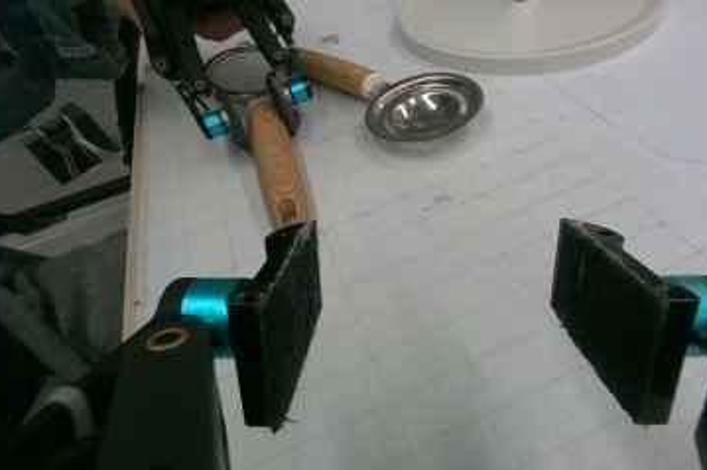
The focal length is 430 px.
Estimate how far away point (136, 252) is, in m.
0.236
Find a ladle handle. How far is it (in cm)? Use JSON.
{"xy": [331, 71], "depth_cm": 30.3}
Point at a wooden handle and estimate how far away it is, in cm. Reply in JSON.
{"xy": [276, 162], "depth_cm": 23.4}
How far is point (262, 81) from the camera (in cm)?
31.9
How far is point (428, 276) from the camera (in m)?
0.191
